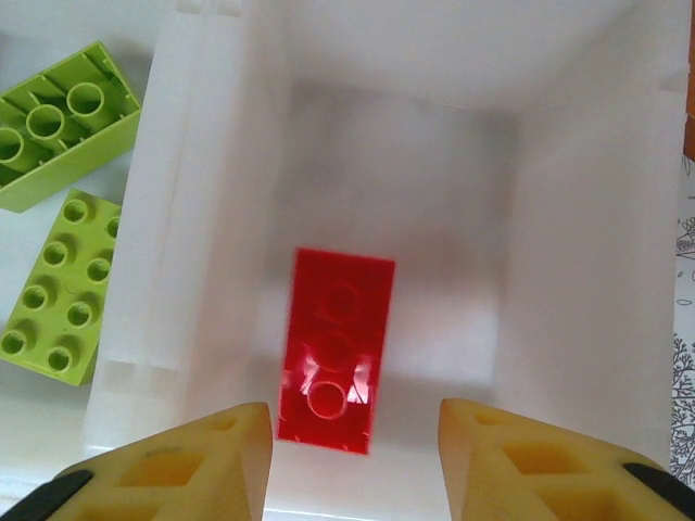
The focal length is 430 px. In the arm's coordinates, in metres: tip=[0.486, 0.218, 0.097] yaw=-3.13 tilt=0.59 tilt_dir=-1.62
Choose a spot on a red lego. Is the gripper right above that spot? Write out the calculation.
Red lego: at (341, 293)
Spot straight below the gripper: (352, 404)
Error right in the picture ~ -0.003 m
Error up in the picture ~ 0.029 m
Picture right, in the arm's axes = (cos(yaw), sin(yaw)) = (cos(-3.13), sin(-3.13)) = (-1.000, -0.012)
Picture up, in the arm's axes = (-sin(yaw), cos(yaw)) = (0.012, -1.000)
Move = error right * picture right + error up * picture up = -0.003 * (-1.000, -0.012) + 0.029 * (0.012, -1.000) = (0.003, -0.029) m
Goal = tip + move = (0.486, 0.218) + (0.003, -0.029) = (0.489, 0.189) m
Length of the move = sqrt(0.003**2 + (-0.029)**2) = 0.029 m
Lined up (within 0.02 m)? 0.029 >= 0.02, so no
